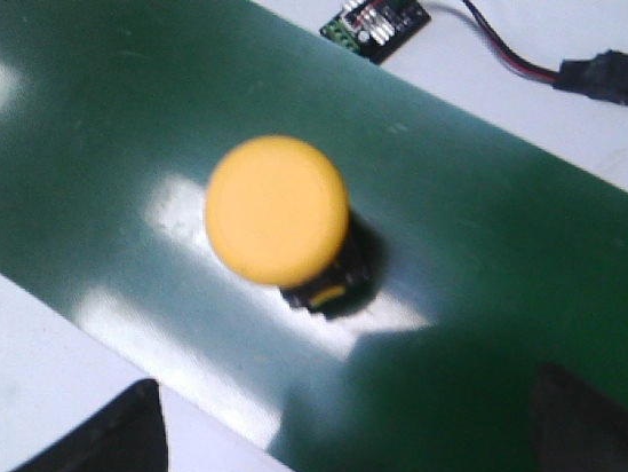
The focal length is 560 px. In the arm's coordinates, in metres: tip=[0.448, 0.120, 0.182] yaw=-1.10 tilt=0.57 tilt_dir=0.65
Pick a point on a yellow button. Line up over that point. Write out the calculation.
Yellow button: at (278, 197)
Where the gripper would land: (382, 399)
Offset right in the image ≈ -0.020 m
Offset up in the image ≈ 0.052 m
Image right, in the arm's axes = (cos(yaw), sin(yaw)) = (cos(-1.10), sin(-1.10)) = (0.454, -0.891)
Image up, in the arm's axes = (-sin(yaw), cos(yaw)) = (0.891, 0.454)
Move = offset right × image right + offset up × image up = -0.020 × (0.454, -0.891) + 0.052 × (0.891, 0.454) = (0.037, 0.041) m
Target = tip + move = (0.448, 0.120) + (0.037, 0.041) = (0.485, 0.161) m
Length of the move = √(0.037² + 0.041²) = 0.055 m
Lined up already (within 0.02 m)? 0.055 ≥ 0.02, so no
